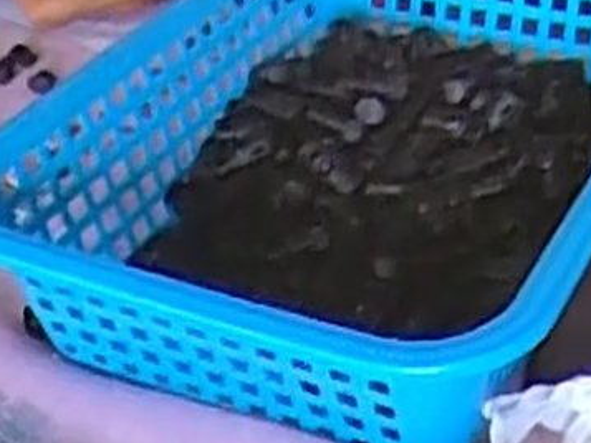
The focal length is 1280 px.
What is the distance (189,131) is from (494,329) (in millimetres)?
226

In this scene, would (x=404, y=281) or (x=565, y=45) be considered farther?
(x=565, y=45)

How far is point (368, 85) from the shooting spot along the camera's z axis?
1.758ft

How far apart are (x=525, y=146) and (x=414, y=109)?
1.92 inches

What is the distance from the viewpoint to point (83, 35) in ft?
2.375

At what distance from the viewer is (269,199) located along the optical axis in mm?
526

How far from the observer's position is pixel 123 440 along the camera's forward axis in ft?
1.470

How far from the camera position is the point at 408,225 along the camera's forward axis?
1.642ft

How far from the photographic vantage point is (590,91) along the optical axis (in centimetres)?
58.7

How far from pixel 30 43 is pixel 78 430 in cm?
31.5

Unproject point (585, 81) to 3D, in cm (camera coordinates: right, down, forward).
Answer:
(13.5, -6.5, 59.1)

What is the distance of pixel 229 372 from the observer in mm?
429

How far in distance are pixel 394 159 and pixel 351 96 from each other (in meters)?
0.034

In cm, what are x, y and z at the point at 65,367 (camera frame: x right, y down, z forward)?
(-8.4, 5.4, 48.0)

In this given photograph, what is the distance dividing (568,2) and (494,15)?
4.2cm

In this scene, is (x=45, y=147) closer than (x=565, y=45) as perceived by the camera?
Yes

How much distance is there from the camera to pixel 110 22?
72.1 cm

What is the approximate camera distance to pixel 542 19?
603 millimetres

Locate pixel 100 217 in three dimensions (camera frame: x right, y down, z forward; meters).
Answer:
(-0.077, -0.002, 0.516)

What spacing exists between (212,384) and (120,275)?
2.54 inches
